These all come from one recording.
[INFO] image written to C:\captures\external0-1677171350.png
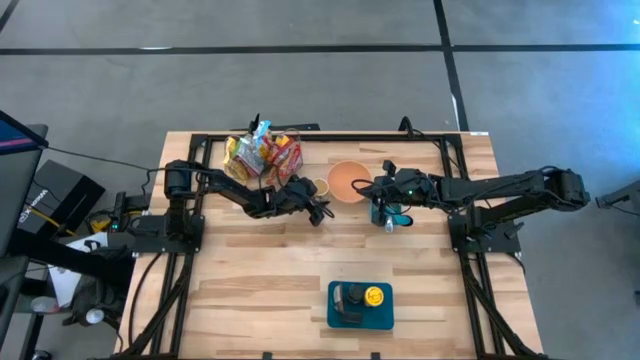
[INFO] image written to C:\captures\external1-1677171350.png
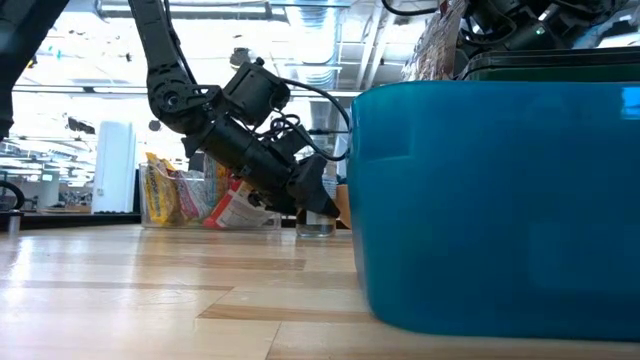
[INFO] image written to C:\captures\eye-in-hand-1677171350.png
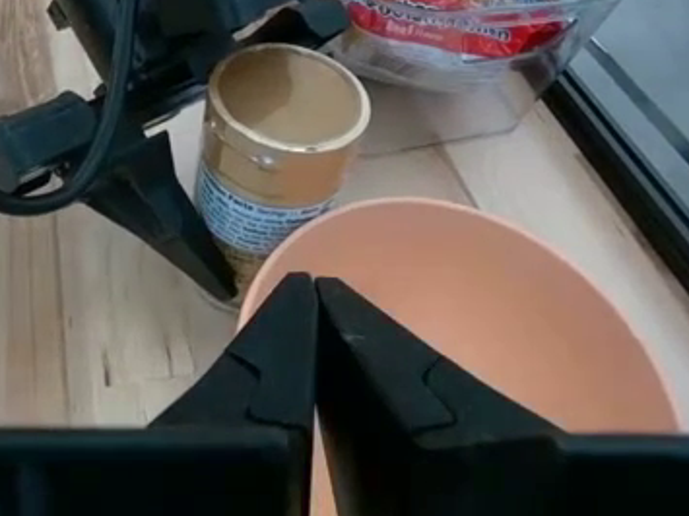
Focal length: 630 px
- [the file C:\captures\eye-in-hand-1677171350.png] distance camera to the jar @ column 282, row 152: 21.0 cm
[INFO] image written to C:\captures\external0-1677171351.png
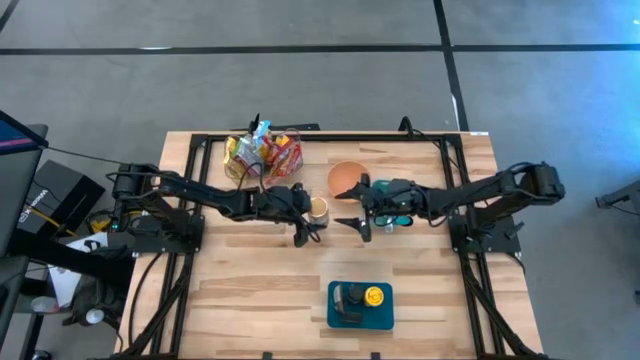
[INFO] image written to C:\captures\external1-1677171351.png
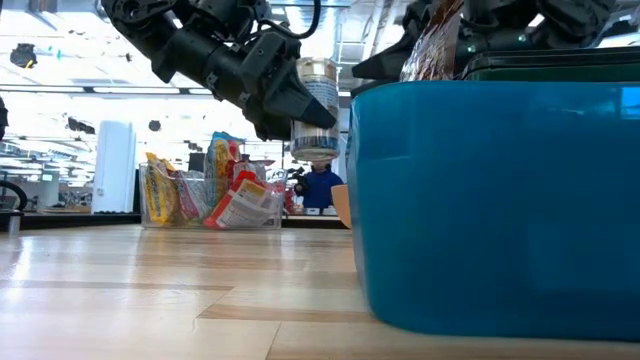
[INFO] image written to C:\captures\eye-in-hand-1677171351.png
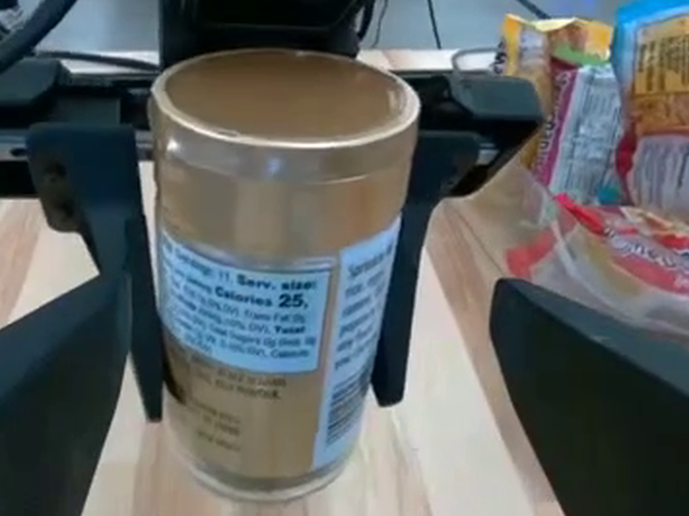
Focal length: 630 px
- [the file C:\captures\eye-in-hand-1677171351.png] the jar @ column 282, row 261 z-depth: 13.0 cm
